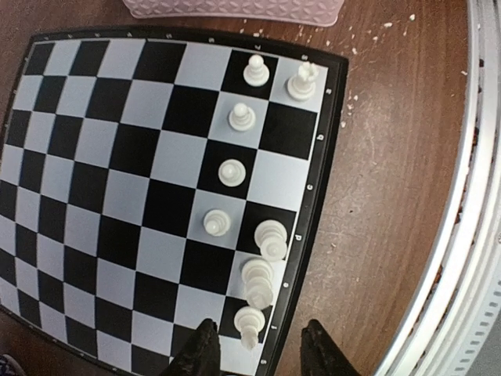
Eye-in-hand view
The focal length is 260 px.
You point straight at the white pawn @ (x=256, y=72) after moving 3 millimetres to the left and 94 millimetres up.
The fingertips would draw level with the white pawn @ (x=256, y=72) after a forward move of 102 millimetres.
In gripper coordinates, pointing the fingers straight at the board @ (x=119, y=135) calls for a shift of 94 millimetres to the left and 59 millimetres up.
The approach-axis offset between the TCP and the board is 94 millimetres.
